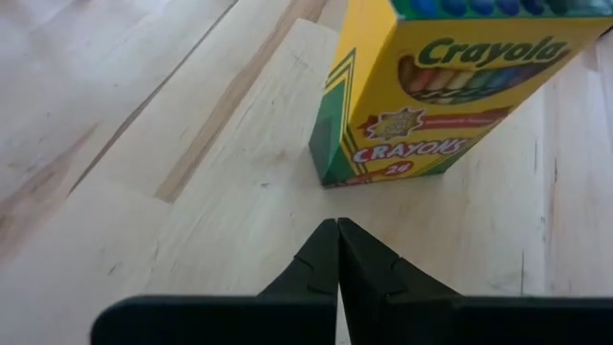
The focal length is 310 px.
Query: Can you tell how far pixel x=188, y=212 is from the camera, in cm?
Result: Maybe 14.2 centimeters.
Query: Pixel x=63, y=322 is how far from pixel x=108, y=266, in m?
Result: Roughly 0.023 meters in a straight line.
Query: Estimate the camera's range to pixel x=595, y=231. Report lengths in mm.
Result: Around 164 millimeters.
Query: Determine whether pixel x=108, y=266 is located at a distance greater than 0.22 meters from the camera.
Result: Nope
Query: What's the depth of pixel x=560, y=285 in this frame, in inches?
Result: I'd estimate 5.8 inches.
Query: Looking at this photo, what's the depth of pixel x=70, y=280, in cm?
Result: It's 12.3 centimeters away.
